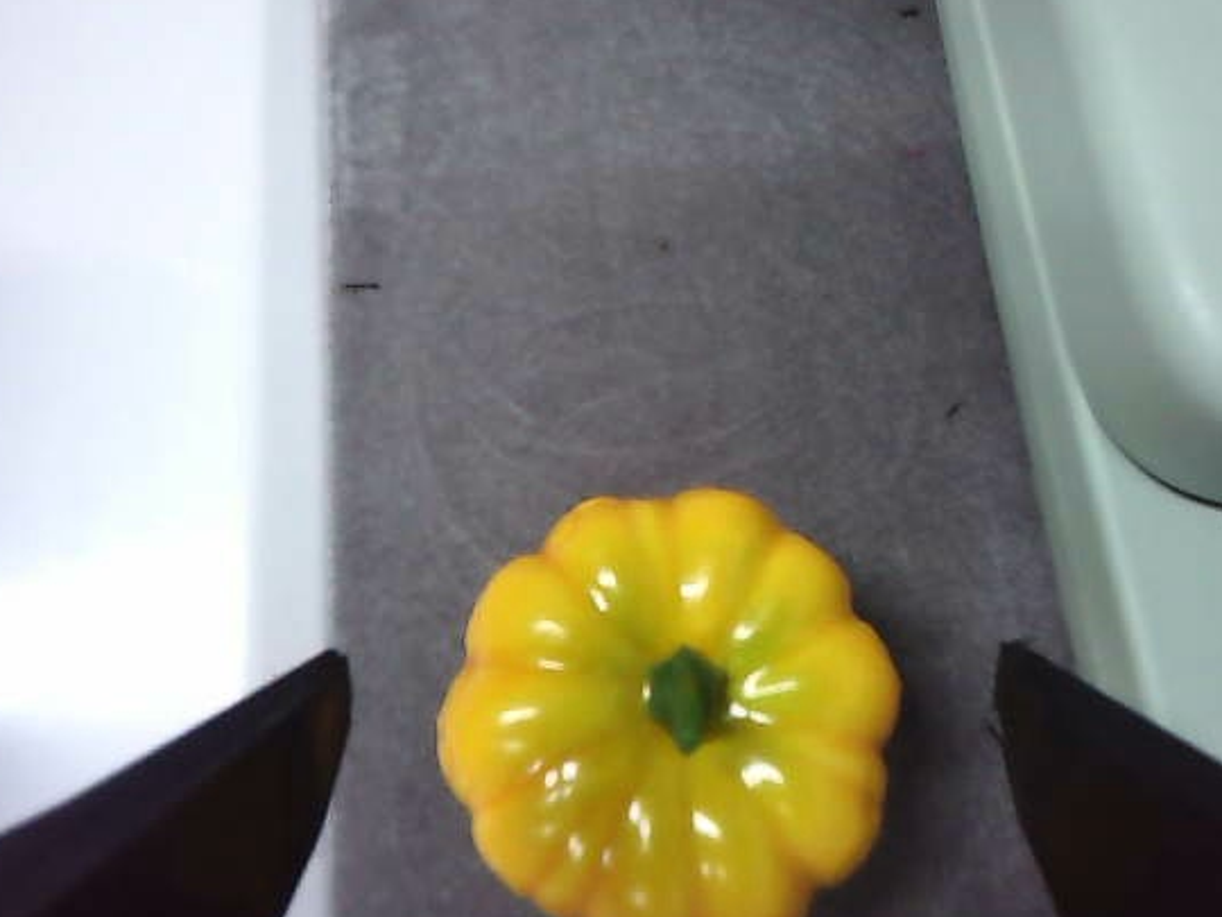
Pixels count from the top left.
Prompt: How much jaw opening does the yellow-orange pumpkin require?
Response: 2.9 inches

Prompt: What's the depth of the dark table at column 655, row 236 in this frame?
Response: 9.7 inches

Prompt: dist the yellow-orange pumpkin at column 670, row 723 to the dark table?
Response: 5.0 inches

